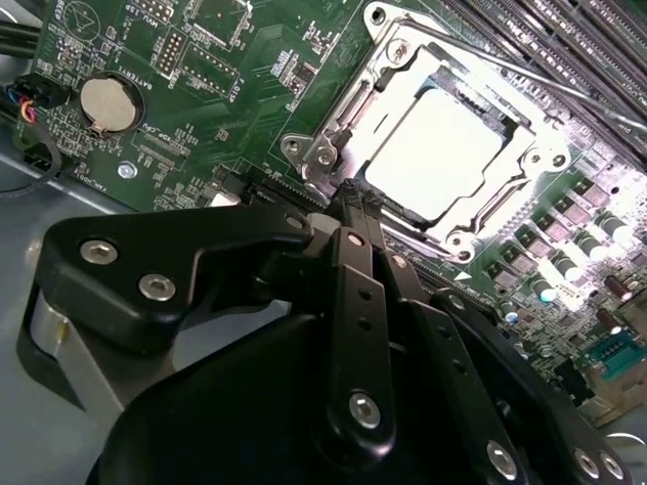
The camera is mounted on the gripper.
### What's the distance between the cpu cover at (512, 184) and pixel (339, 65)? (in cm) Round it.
8 centimetres.

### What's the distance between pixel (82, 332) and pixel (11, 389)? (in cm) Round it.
21 centimetres.

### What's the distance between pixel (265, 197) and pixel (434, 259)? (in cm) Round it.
8 centimetres.

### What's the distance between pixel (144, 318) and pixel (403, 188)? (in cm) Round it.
12 centimetres.

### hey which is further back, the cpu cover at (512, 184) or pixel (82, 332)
The cpu cover at (512, 184).

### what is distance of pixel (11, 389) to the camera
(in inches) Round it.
9 inches.

